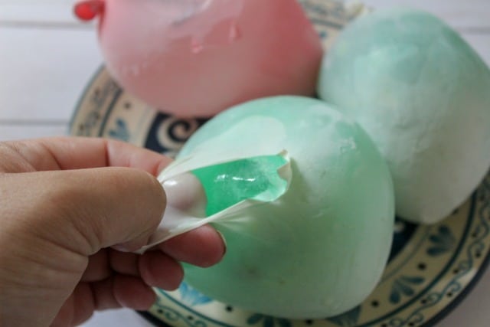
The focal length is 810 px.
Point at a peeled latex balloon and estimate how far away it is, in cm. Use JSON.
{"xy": [291, 207], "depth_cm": 30.6}
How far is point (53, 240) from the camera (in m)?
0.247
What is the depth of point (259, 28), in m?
0.383
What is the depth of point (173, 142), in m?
0.418
